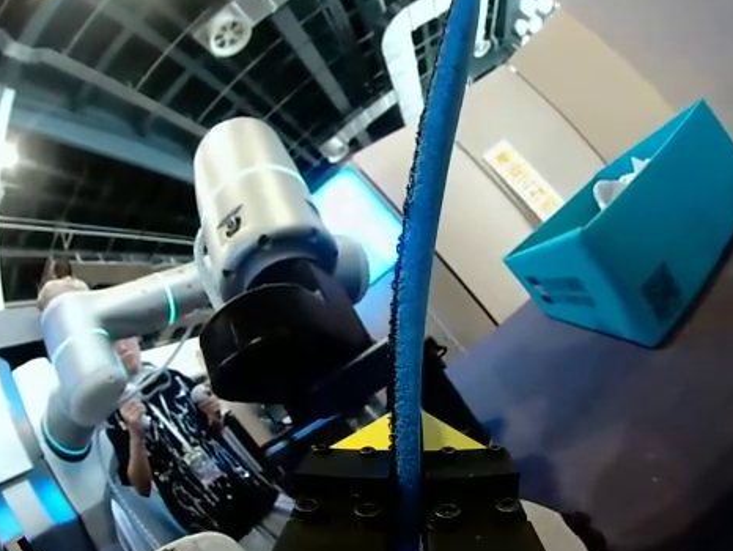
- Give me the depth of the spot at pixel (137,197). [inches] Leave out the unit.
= 157.0
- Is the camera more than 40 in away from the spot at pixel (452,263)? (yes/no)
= yes
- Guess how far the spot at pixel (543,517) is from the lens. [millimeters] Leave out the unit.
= 94
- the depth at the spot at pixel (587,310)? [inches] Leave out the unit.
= 13.4
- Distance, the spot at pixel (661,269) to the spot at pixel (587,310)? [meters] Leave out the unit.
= 0.132
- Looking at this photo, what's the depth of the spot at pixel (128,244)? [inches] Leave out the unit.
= 178.2
